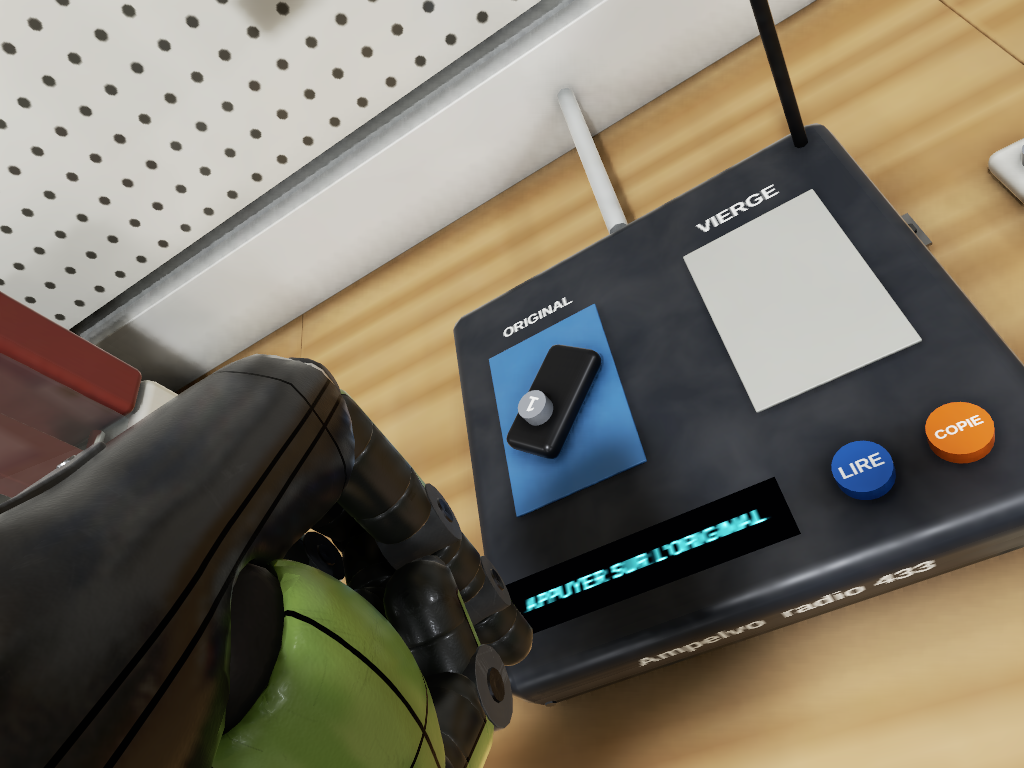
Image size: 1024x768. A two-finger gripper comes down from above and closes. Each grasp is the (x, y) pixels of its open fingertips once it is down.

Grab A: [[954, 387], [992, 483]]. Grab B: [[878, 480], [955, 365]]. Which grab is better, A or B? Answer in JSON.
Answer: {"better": "A", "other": "slips"}

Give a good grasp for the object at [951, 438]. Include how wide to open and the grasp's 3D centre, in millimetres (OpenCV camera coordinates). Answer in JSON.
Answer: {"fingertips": [[924, 498], [989, 374]], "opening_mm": 62, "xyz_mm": [187, 21, 295]}

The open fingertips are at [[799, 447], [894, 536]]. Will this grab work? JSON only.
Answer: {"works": true}

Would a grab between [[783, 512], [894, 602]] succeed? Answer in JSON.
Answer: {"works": false, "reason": "misses"}

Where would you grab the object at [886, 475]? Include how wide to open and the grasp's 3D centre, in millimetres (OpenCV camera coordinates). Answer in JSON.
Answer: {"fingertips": [[847, 416], [881, 534]], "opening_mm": 57, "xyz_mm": [153, 39, 307]}

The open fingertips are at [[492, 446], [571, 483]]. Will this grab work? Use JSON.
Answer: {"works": false, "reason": "slips"}

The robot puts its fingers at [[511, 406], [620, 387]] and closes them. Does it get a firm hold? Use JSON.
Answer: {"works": true}

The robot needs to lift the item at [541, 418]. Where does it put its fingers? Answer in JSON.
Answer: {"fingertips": [[516, 394], [598, 419]]}

